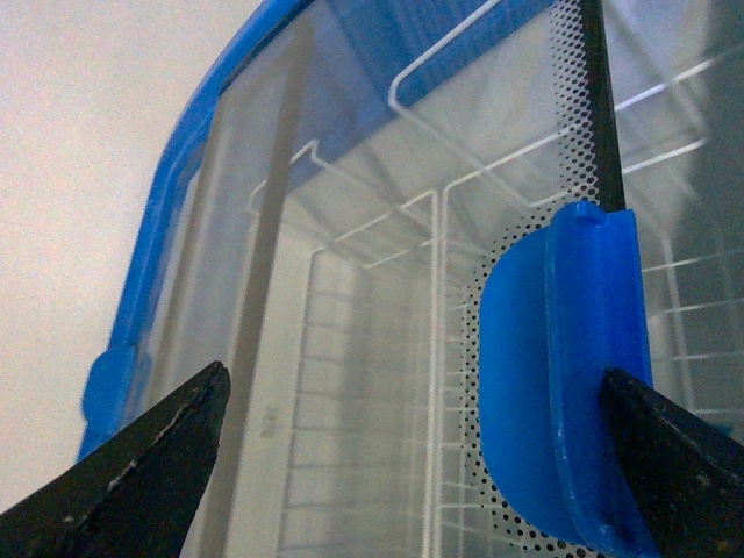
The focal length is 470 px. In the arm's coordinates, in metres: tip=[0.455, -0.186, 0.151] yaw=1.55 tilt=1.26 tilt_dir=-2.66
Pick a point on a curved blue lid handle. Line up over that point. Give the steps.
Curved blue lid handle: pixel (546, 385)
Going straight down, the gripper lands at: (496, 400)
Offset right in the image ≈ 0.015 m
Offset up in the image ≈ 0.001 m
Image right, in the arm's axes = (cos(yaw), sin(yaw)) = (cos(1.55), sin(1.55)) = (0.021, 1.000)
Image up, in the arm's axes = (-sin(yaw), cos(yaw)) = (-1.000, 0.021)
Move = offset right · image right + offset up · image up = 0.015 · (0.021, 1.000) + 0.001 · (-1.000, 0.021) = (-0.001, 0.015) m
Goal = tip + move = (0.455, -0.186) + (-0.001, 0.015) = (0.454, -0.171) m
Distance to move = √((-0.001)² + 0.015²) = 0.015 m
Lined up to begin with (within 0.02 m)? 0.015 < 0.02, so yes
